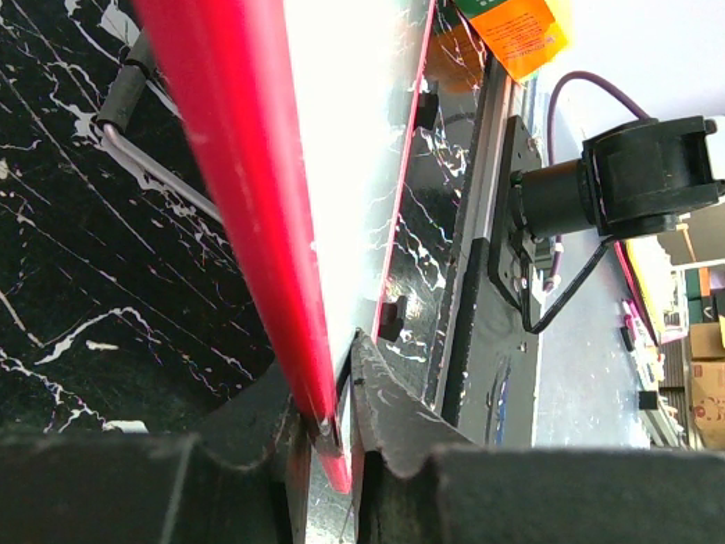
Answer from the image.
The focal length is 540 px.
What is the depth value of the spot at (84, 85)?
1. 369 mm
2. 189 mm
2. 189 mm
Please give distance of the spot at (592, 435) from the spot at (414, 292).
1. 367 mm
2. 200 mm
1. 367 mm
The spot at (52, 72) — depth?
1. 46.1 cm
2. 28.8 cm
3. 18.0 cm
3. 18.0 cm
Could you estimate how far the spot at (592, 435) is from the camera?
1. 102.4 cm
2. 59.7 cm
2. 59.7 cm
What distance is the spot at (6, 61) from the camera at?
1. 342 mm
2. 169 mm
2. 169 mm
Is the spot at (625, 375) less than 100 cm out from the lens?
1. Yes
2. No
1. Yes
